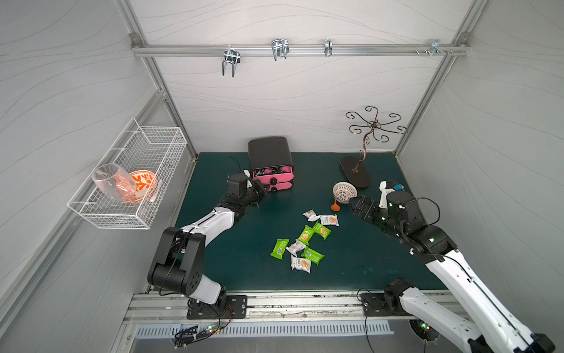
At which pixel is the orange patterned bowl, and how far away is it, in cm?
(146, 181), 68.8 cm
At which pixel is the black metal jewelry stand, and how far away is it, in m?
(359, 178), 1.110 m
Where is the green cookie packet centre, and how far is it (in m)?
(305, 237), 0.907 m
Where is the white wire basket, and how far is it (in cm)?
(141, 164), 76.3 cm
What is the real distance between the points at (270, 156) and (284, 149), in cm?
8.9
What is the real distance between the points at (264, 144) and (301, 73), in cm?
36.6
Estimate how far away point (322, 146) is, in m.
1.24
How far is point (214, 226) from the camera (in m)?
0.55
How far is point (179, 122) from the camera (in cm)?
107.7
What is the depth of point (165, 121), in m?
1.00
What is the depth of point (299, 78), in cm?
93.7
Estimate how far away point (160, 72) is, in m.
0.91
